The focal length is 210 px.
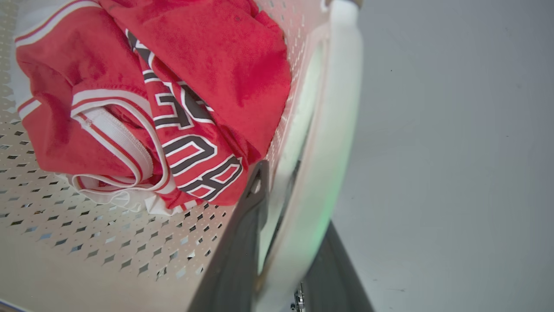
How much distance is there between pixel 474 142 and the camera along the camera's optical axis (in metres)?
0.367

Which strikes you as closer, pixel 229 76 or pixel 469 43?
pixel 229 76

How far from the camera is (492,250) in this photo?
1.051 ft

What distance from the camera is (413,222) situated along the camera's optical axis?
318 mm

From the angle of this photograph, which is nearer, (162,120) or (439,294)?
(162,120)

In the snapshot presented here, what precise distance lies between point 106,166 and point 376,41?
0.406 meters

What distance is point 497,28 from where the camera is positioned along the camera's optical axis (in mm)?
328

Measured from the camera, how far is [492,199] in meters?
0.344

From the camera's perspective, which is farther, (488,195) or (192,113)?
(488,195)

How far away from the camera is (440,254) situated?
1.059 feet

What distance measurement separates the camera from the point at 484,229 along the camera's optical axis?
0.325 m

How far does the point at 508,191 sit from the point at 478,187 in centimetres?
6.7

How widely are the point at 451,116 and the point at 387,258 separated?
0.268 meters

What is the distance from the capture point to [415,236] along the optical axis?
318 mm

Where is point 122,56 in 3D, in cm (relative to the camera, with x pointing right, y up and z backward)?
(-11.3, 7.3, -15.4)

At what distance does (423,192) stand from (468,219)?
93mm

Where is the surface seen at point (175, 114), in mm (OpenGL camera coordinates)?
(-72, 29, -152)

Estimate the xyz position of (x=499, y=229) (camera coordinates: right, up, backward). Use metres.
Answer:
(0.359, -0.120, -0.322)

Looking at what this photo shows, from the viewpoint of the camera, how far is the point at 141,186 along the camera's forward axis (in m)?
0.173

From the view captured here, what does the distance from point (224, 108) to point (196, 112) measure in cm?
2.1

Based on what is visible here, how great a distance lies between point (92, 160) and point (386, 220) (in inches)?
14.18
